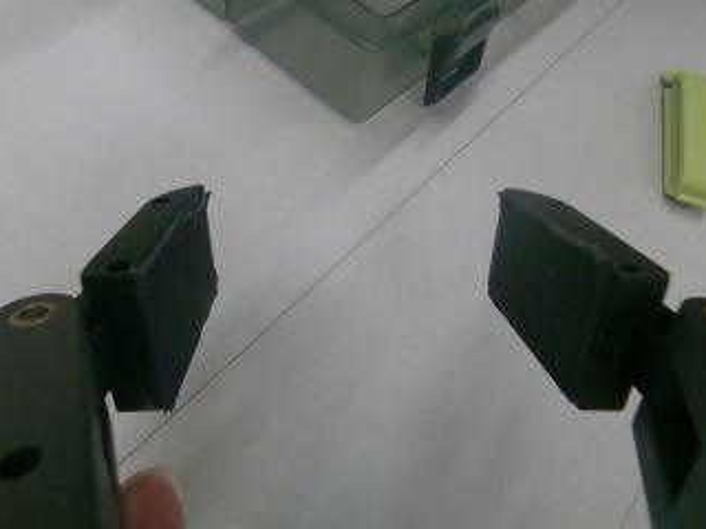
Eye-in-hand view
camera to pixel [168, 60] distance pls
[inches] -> I'd say 6.3in.
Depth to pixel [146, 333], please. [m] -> Around 0.071m.
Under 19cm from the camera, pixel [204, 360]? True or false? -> true
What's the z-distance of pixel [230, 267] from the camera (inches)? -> Approximately 5.1in.
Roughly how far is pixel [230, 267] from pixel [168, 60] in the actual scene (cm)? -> Approximately 8.4cm.
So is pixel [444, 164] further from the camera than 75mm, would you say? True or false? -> true
